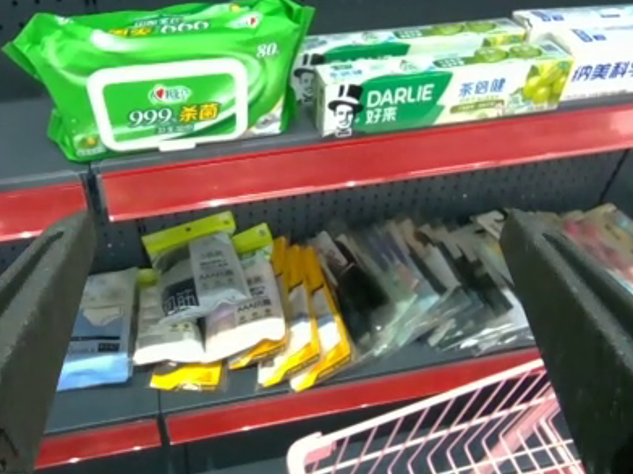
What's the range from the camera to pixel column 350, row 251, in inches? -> approx. 33.7 in
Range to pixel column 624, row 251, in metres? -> approx. 0.955 m
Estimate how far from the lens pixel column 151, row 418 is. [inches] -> approx. 26.6 in
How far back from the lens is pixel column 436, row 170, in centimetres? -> approx. 48.0 cm
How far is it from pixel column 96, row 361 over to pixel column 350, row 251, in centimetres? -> approx. 41.3 cm
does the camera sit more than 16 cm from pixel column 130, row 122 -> yes
